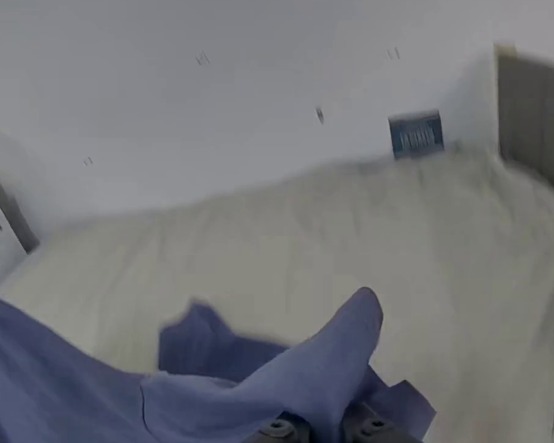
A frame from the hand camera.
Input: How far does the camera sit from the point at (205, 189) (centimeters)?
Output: 133.4 cm
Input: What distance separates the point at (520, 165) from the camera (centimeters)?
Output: 76.2 cm
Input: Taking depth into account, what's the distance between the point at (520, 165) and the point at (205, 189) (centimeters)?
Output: 107.8 cm
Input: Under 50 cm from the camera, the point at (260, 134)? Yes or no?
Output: No
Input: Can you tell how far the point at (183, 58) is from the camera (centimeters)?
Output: 110.1 cm
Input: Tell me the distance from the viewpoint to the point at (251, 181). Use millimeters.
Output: 1284 mm
